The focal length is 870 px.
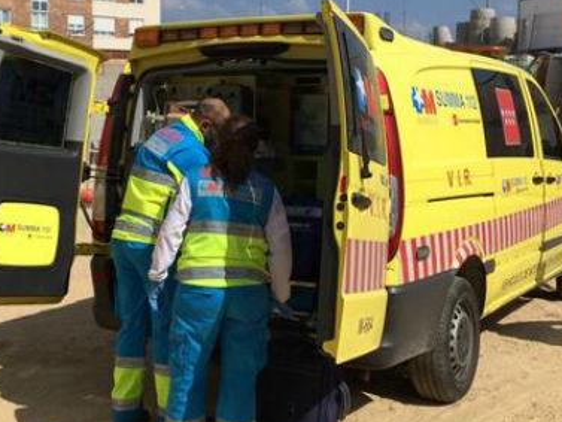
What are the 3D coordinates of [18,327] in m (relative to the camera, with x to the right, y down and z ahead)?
(-2.15, 0.95, 7.02)

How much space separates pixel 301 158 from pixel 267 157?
0.30 metres

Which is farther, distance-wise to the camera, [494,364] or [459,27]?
[459,27]

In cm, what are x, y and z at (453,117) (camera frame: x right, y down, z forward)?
(101, -55, 512)

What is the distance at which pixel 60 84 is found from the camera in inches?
203

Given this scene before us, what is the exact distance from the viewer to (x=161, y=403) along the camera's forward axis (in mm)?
4339

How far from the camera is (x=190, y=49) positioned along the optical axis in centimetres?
477

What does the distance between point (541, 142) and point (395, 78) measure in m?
2.51

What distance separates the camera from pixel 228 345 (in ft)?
13.1

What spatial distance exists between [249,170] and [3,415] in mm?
2207

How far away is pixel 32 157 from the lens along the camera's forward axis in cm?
500

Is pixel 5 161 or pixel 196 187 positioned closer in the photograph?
pixel 196 187

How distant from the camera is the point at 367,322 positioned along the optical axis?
400 centimetres

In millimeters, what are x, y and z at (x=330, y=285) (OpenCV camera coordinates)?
(209, 317, 3713)

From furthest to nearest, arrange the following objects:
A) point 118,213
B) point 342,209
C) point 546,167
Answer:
point 546,167, point 118,213, point 342,209

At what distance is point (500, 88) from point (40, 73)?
3.08 m

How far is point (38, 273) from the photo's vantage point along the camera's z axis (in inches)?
199

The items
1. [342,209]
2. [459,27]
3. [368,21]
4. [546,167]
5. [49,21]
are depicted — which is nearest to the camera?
[342,209]

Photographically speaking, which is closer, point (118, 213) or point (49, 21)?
point (118, 213)

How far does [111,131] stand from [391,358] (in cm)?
217

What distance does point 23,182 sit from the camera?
16.2 ft

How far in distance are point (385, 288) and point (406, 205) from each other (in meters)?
0.45

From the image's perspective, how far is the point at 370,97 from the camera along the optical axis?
13.2ft
